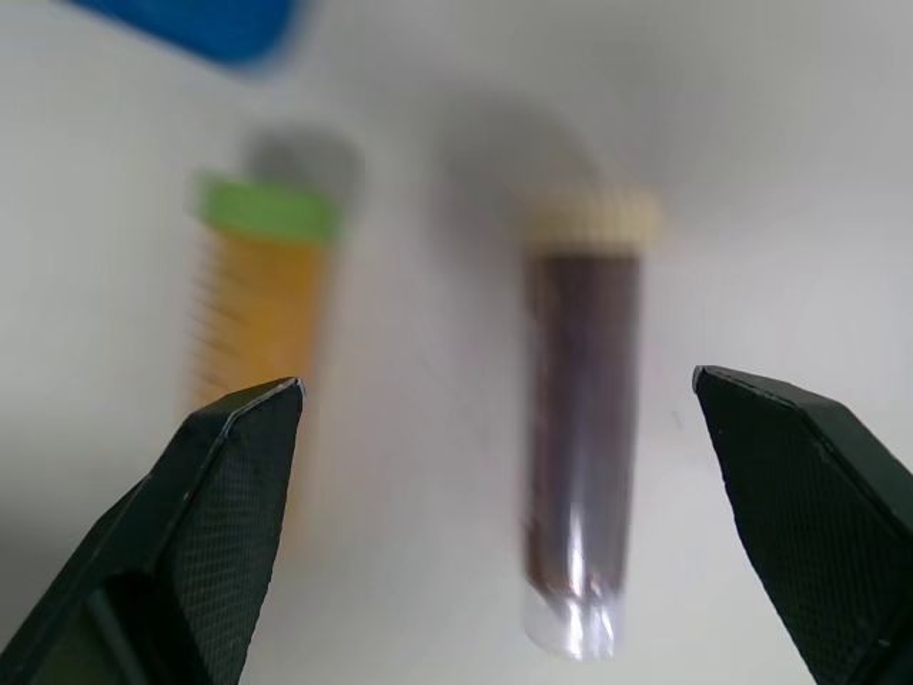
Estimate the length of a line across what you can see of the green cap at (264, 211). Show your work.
Physical size ~ 3.3 cm
Endpoints: (203, 201), (337, 223)
Size in the image = sqrt((337 - 203)**2 + (223 - 201)**2) = 136 px
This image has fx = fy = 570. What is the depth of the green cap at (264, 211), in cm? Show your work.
Depth = focal length * physical size / size in the image = 570 * 3.3 / 136 = 13.8 cm
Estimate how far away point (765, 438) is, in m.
0.080
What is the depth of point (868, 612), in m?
0.060
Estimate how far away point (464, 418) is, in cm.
16.1
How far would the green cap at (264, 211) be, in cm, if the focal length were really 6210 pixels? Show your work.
Depth = focal length * physical size / size in the image = 6210 * 3.3 / 136 = 150.7 cm
